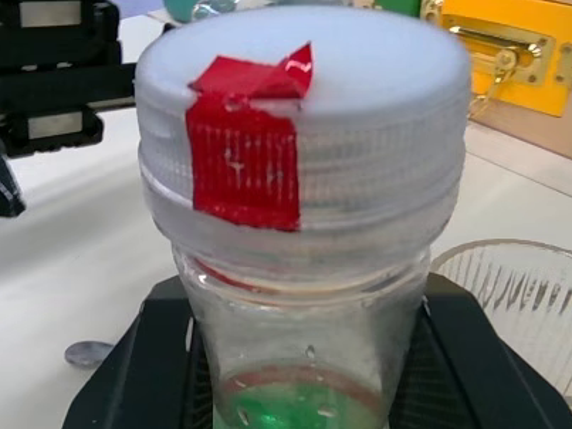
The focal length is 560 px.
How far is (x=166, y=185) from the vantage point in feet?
0.197

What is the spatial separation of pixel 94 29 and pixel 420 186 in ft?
0.490

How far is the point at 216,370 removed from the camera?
0.244 ft

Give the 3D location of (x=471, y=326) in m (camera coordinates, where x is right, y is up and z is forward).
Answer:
(0.023, -0.014, 0.070)

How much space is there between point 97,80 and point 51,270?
0.175 metres

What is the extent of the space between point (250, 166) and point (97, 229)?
0.323m

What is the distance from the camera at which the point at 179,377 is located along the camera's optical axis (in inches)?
2.42

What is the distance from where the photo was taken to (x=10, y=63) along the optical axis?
0.161 meters

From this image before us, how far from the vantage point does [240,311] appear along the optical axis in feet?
0.216

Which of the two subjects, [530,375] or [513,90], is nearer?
[530,375]

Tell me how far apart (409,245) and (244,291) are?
19 millimetres

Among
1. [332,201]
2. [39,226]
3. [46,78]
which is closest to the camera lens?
[332,201]

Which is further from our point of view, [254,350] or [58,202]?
[58,202]

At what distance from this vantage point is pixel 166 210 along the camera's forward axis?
0.062 meters

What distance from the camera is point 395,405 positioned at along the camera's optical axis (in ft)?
0.265

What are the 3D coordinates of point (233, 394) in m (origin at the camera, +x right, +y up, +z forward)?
(-0.007, -0.025, 0.076)

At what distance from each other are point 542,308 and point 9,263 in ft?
0.947

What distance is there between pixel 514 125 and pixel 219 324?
0.409 meters

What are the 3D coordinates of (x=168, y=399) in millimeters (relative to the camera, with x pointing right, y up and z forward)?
(-13, -20, 59)

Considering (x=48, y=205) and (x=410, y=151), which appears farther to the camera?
(x=48, y=205)

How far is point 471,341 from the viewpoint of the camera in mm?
68

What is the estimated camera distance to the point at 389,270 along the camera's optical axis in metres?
0.063

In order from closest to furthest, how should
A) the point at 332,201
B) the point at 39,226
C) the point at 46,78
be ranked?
the point at 332,201 < the point at 46,78 < the point at 39,226
